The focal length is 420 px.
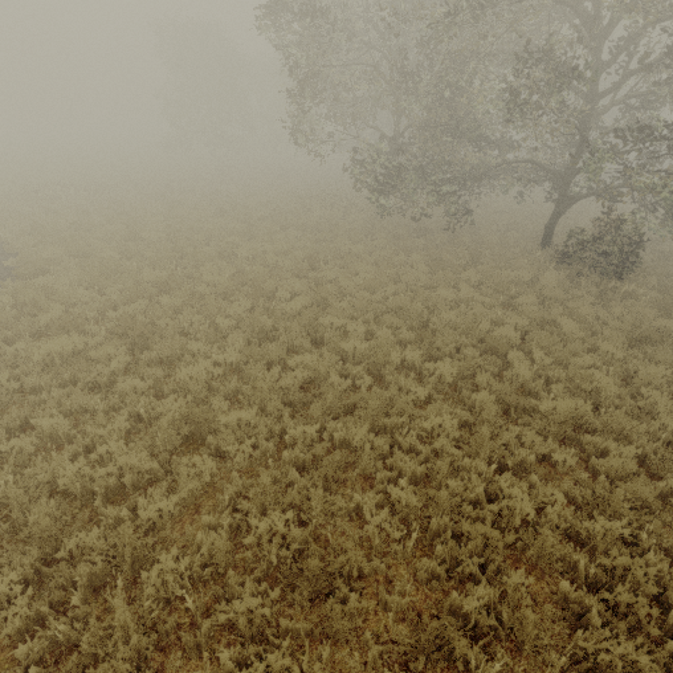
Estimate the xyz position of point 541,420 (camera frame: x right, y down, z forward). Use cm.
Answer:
(384, 156, 792)

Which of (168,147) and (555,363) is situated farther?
(168,147)

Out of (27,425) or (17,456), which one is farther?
(27,425)

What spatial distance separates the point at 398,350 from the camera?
9.56m

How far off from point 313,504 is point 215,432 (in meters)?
2.53

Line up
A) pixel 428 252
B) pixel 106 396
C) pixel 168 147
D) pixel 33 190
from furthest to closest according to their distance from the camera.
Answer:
pixel 168 147
pixel 33 190
pixel 428 252
pixel 106 396

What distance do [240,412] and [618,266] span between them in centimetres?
1371

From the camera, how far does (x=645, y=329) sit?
36.3 feet

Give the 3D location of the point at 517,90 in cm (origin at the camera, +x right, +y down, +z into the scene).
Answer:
(592, -805, 1336)

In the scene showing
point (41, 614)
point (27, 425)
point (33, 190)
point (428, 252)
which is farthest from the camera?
point (33, 190)

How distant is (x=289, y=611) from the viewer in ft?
15.8

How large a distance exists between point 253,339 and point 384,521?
5.32m

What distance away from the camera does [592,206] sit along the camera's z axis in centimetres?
2972

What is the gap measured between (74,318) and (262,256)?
21.0 feet

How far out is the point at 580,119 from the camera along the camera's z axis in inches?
591

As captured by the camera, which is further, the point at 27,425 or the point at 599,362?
the point at 599,362

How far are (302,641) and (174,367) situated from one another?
6014 mm

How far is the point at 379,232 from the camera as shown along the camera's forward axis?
18.3 meters

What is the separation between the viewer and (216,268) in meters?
13.3

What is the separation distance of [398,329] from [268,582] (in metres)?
7.21

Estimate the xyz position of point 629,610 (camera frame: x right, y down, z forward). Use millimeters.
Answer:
(3115, 2889, 4549)
